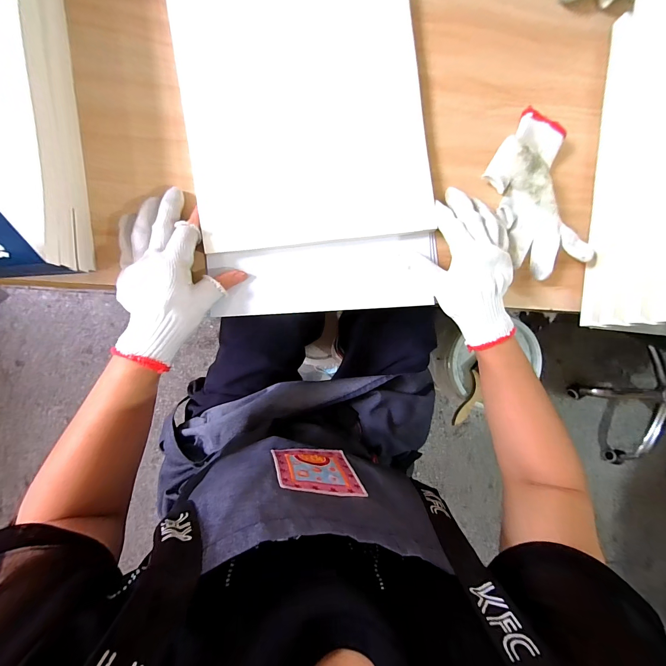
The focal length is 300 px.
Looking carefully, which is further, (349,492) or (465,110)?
(465,110)

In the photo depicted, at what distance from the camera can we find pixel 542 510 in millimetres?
282

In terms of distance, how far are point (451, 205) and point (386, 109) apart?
0.457ft

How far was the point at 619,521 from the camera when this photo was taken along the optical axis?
1.410 m

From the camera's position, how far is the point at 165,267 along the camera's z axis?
28.5 cm

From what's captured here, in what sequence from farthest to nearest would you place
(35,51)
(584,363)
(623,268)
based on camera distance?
1. (584,363)
2. (623,268)
3. (35,51)

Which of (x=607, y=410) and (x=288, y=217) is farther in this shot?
(x=607, y=410)

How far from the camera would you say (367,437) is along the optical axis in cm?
48.9

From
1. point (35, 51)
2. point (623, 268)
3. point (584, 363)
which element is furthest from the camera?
point (584, 363)

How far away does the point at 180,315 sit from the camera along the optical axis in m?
0.289

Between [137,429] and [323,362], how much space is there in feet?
2.226

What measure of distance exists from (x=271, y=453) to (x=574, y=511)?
29.8 centimetres

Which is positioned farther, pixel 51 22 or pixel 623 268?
pixel 623 268

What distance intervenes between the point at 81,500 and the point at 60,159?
1.060 ft

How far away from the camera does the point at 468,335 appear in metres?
0.339

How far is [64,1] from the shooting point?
1.029 ft

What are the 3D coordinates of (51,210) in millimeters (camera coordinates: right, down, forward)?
(-251, -109, 266)

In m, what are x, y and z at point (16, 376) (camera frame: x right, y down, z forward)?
(-1.136, 0.157, 1.069)

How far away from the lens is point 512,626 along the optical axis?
19.5cm

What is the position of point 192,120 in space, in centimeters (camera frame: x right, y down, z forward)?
(-15.2, -22.9, 32.2)

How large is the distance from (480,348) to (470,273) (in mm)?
84

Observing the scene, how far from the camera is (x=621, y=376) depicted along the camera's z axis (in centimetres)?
133.6

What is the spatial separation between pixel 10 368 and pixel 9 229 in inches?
49.05
